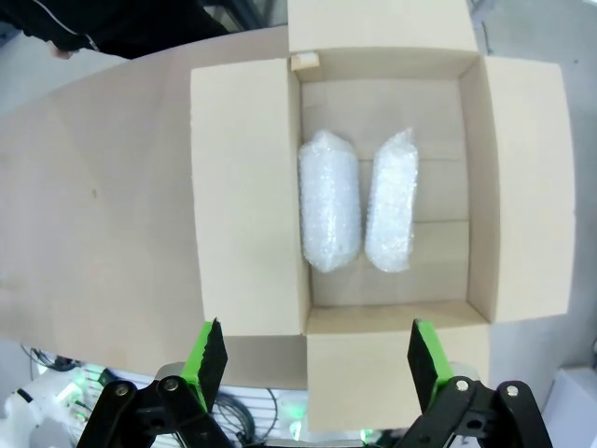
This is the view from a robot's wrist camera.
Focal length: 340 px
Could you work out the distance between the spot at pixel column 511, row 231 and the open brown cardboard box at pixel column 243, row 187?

0.333 m.

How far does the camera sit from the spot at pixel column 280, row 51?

0.476 m.

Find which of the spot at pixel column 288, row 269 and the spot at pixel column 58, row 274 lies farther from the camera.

The spot at pixel column 58, row 274.

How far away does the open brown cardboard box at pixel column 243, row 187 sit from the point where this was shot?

0.391 m.

